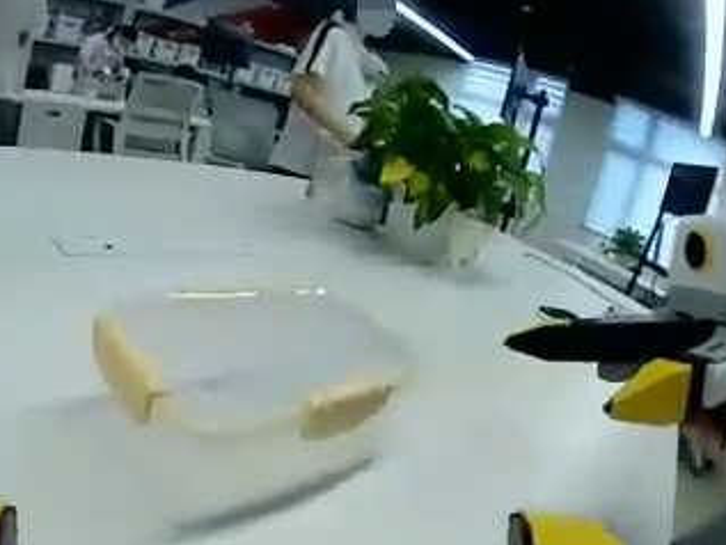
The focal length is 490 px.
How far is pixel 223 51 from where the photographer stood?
3.874 m

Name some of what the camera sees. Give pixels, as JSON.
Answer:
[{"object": "clear plastic food container", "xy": [239, 369]}]

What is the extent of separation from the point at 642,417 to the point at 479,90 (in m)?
6.148

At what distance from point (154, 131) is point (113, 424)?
2844mm

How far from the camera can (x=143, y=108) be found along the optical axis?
2568 millimetres

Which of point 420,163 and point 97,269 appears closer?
point 97,269

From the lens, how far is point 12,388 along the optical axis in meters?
0.221

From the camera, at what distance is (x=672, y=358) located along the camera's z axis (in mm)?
274

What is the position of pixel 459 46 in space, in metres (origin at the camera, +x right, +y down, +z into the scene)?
(1.306, -2.786, 5.528)

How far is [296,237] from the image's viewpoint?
764 mm

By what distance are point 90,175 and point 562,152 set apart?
576.4 cm

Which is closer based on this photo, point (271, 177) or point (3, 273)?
point (3, 273)

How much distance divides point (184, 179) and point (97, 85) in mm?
3460

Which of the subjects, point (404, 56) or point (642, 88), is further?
point (404, 56)

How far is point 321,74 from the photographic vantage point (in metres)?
1.506

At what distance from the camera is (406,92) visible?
866 millimetres

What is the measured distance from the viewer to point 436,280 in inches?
31.39

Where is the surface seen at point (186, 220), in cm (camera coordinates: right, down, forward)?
(-24.9, -7.5, 65.3)
